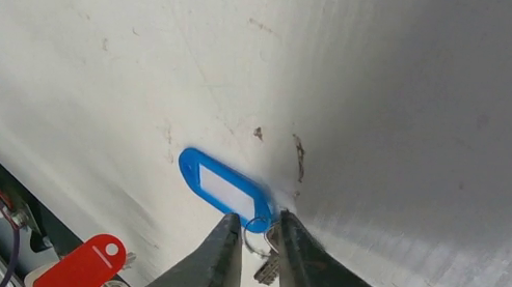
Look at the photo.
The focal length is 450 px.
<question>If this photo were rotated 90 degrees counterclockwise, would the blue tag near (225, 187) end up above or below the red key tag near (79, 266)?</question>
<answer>Above.</answer>
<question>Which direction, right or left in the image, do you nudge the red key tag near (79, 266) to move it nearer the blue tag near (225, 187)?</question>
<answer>Right.</answer>
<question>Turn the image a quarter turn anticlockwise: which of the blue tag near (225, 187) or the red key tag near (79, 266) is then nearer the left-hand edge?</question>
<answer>The blue tag.</answer>
